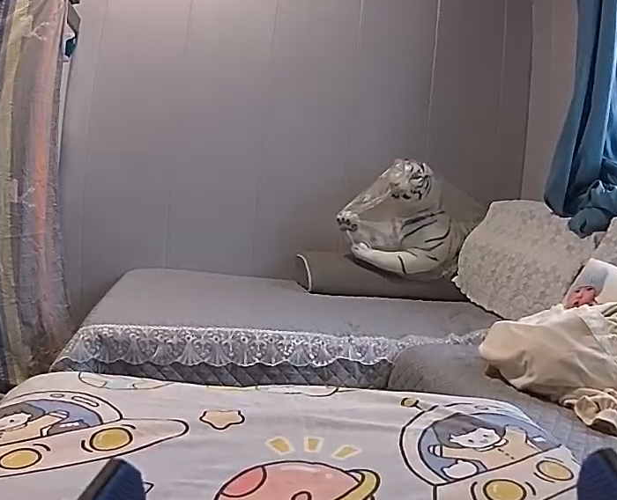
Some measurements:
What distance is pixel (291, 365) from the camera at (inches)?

Maybe 59.7 inches.

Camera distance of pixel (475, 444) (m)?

I'd say 0.597 metres.

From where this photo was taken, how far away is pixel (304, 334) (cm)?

Depth: 157.8 centimetres.

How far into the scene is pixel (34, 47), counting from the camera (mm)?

The depth is 1699 millimetres.

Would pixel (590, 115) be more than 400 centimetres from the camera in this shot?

Nope

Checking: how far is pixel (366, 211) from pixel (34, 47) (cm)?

Roughly 150.2 centimetres.

